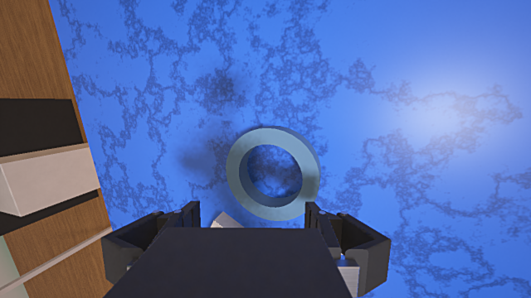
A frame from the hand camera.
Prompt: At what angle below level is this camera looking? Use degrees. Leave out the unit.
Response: 66

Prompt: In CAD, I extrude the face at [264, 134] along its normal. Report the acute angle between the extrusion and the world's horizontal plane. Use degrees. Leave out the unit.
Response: 90

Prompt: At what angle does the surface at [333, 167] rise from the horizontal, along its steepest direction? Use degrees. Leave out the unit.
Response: 0

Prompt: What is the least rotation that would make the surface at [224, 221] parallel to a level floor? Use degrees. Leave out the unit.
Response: 89

